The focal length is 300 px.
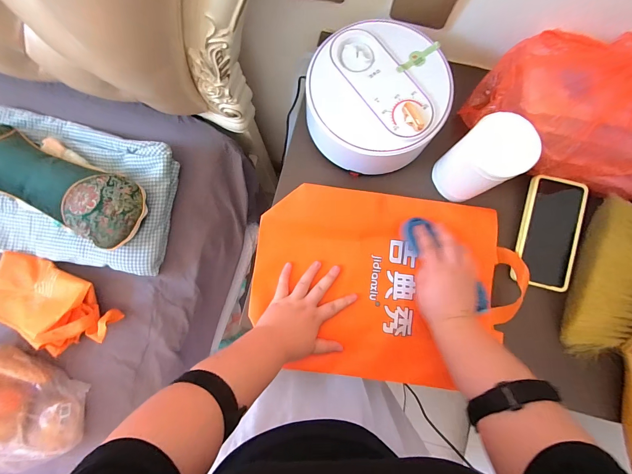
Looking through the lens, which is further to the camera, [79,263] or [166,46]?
[79,263]

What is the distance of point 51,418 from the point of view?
57.7cm

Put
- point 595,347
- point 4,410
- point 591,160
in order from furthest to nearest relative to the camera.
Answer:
point 4,410 → point 595,347 → point 591,160

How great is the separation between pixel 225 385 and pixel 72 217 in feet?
1.599

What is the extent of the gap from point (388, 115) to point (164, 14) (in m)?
0.335

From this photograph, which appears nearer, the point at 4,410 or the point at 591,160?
the point at 591,160

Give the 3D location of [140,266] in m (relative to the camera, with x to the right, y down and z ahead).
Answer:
(-0.381, 0.064, 0.643)

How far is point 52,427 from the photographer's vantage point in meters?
0.581

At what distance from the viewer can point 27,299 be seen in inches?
25.16

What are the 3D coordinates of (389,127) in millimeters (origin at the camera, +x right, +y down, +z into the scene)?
(97, -145, 393)

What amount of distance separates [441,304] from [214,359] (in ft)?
0.988

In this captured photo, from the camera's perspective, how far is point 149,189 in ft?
2.040

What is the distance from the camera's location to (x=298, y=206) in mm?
449

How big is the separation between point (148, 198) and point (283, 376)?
0.481 meters

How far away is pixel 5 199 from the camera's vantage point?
0.651 meters

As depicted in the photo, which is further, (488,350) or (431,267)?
(431,267)

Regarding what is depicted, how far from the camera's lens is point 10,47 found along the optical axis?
53.0 cm

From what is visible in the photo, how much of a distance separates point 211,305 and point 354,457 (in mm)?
490

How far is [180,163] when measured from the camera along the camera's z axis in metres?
0.665

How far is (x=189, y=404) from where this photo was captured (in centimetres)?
26.6

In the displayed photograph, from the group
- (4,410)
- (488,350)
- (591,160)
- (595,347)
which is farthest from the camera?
(4,410)

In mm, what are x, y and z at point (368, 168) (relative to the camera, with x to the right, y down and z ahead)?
(82, -107, 464)

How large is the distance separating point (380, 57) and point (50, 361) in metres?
0.878
